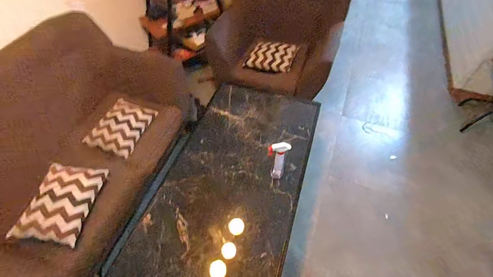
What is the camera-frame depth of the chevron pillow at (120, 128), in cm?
140.6
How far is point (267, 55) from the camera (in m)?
1.771
